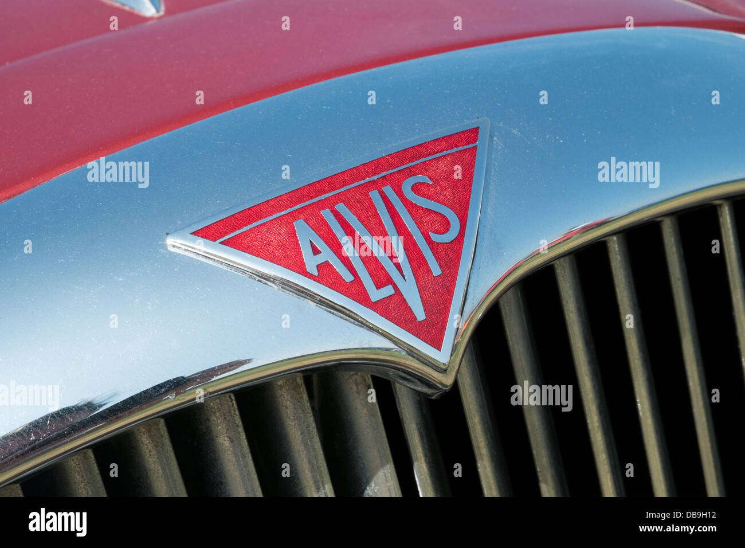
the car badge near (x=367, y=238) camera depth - 21.8 cm
